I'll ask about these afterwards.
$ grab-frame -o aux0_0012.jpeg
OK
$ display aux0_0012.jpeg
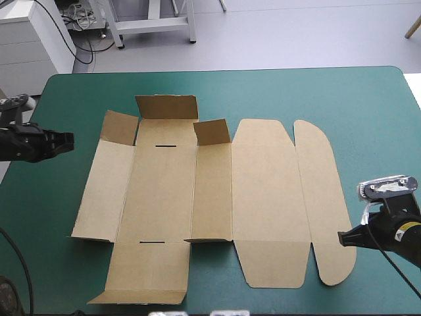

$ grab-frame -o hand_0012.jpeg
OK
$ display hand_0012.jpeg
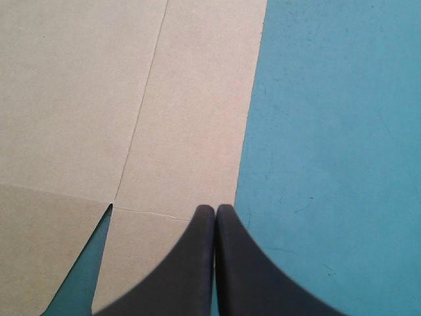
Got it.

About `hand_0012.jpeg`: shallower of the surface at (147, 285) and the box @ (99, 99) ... The surface at (147, 285).
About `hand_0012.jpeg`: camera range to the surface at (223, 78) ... 31.0 cm.
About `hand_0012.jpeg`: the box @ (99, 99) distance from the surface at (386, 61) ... 28.6 cm.
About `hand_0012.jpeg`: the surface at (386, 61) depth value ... 33.4 cm.
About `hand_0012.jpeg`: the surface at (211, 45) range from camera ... 31.8 cm.
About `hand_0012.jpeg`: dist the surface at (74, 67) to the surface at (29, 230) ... 14.3 cm.
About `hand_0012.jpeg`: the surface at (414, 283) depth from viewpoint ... 28.0 cm.
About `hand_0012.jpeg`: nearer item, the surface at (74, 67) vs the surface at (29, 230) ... The surface at (29, 230).
